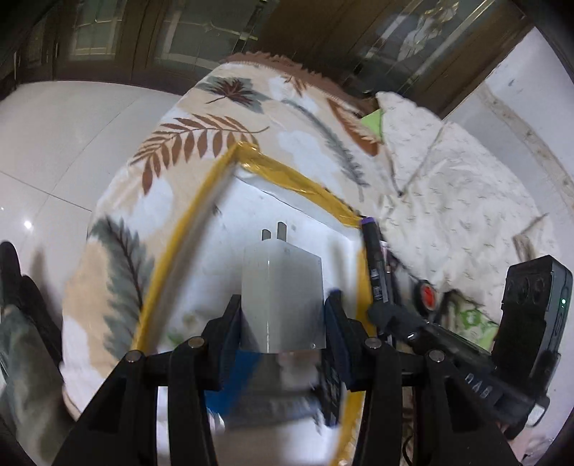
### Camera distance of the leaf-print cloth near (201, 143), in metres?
0.229 m.

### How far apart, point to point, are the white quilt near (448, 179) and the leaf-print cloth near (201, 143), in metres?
0.458 m.

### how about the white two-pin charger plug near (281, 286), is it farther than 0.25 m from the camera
No.

